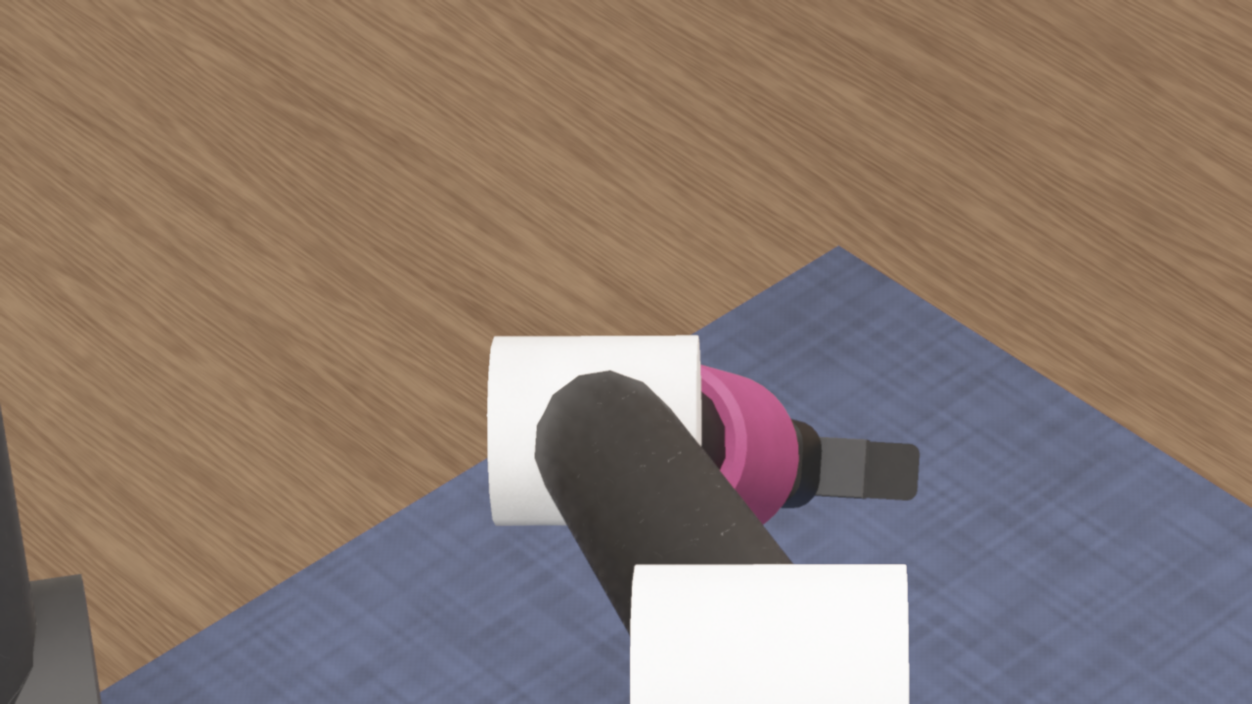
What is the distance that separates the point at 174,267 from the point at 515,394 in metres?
2.03

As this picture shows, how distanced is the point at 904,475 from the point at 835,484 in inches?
0.95

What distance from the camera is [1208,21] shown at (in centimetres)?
357.4

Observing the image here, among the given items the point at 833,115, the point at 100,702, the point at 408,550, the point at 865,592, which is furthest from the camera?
the point at 833,115

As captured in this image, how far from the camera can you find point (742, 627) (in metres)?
1.03

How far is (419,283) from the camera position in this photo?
10.979 ft

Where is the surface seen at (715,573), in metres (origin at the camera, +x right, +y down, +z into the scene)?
(0.021, 0.053, 1.048)

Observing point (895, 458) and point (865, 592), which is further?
point (895, 458)

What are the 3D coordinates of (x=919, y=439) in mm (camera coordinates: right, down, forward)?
(119, 35, 1785)

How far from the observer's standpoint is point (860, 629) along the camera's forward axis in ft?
3.38

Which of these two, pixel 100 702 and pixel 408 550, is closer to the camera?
pixel 100 702

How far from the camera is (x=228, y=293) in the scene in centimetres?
334.4

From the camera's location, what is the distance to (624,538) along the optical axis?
117.4cm

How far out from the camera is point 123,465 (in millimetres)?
3195

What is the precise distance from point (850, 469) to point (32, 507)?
5.557 feet

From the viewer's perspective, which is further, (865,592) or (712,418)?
(712,418)

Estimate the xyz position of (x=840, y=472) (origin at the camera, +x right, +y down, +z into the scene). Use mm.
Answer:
(75, 42, 1548)

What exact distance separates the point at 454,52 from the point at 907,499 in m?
2.06

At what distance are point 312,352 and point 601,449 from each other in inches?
80.01

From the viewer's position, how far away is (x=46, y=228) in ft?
11.20

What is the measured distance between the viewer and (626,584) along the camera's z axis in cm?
114.9

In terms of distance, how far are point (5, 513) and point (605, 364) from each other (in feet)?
0.64

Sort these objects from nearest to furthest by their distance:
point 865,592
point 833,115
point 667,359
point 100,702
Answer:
point 865,592 < point 667,359 < point 100,702 < point 833,115
